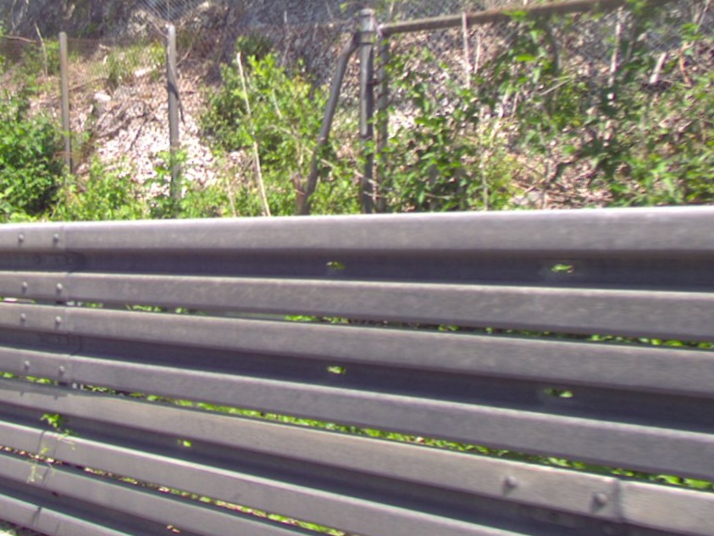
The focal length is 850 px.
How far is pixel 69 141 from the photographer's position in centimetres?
871

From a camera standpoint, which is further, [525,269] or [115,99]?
[115,99]

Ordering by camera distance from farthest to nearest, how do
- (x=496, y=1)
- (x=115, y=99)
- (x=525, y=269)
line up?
(x=115, y=99)
(x=496, y=1)
(x=525, y=269)

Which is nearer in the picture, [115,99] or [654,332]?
[654,332]

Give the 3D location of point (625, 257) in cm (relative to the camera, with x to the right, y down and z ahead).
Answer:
(64, -3, 229)

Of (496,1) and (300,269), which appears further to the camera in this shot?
(496,1)

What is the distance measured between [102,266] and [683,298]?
1.92m

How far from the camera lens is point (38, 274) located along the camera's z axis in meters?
3.19

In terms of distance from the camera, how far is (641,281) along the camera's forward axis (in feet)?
7.26

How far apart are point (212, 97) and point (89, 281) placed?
273 inches

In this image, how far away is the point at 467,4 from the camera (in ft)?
14.2

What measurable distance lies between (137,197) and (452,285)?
5092 millimetres

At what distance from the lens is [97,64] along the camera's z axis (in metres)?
14.3

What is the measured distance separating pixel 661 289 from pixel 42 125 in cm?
948

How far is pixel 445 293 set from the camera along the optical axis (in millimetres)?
2425

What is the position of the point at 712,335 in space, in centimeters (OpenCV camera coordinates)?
(83, 15, 228)

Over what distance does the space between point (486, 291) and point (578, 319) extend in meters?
0.23

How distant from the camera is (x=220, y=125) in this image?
9598 millimetres

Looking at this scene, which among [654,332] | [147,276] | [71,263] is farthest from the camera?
[71,263]

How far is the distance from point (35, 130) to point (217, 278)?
23.2 feet

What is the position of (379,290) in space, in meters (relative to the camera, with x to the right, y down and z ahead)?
(0.06, 0.06, 2.54)

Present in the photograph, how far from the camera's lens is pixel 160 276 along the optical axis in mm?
2915

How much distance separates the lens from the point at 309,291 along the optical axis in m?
2.64
